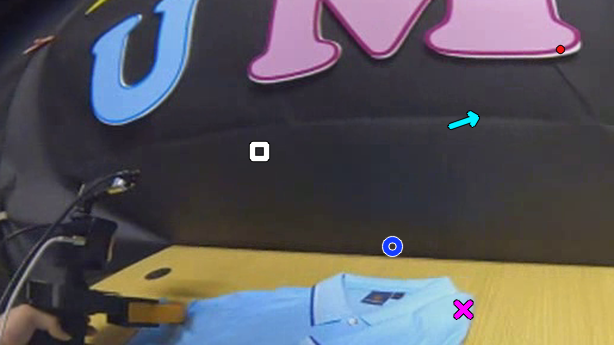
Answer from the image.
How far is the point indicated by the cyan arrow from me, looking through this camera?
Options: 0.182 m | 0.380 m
0.380 m
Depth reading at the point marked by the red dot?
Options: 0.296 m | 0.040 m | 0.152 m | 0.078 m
0.296 m
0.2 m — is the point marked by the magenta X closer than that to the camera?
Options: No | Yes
No
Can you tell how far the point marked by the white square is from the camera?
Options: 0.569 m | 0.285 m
0.569 m
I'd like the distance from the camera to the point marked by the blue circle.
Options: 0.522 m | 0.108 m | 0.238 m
0.522 m
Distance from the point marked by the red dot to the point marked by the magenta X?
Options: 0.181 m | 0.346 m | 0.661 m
0.346 m
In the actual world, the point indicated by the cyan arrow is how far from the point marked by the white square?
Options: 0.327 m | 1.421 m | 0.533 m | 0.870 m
0.327 m
